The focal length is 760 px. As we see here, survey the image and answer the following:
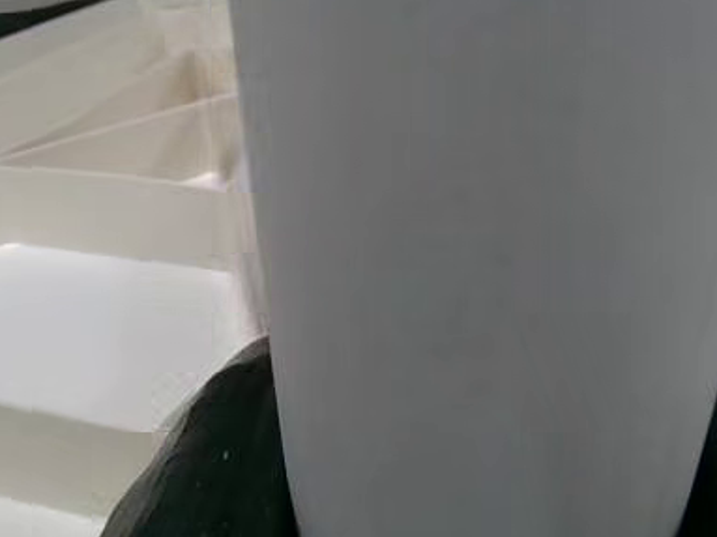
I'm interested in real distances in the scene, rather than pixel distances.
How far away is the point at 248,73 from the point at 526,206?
0.074ft

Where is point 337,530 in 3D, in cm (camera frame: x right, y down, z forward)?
(-0.2, 2.1, 6.1)

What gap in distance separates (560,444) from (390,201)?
0.83 inches

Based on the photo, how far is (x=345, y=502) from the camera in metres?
0.06

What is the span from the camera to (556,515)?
0.181 ft

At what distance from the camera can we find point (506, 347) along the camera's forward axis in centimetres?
5.2

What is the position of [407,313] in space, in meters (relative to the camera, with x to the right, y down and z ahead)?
(0.003, 0.003, 0.052)

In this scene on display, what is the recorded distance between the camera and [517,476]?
0.05 m

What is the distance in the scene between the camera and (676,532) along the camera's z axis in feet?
0.20

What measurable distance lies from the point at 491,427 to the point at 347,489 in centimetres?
1.3

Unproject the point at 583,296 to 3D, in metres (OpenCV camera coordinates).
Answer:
(0.015, 0.002, 0.051)

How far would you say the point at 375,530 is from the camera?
0.193 feet

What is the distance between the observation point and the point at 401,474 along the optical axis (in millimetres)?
56

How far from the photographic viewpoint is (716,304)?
0.05 metres

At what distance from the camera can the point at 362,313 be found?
0.176 ft

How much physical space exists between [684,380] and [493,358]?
15mm

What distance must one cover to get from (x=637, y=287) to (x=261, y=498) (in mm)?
33
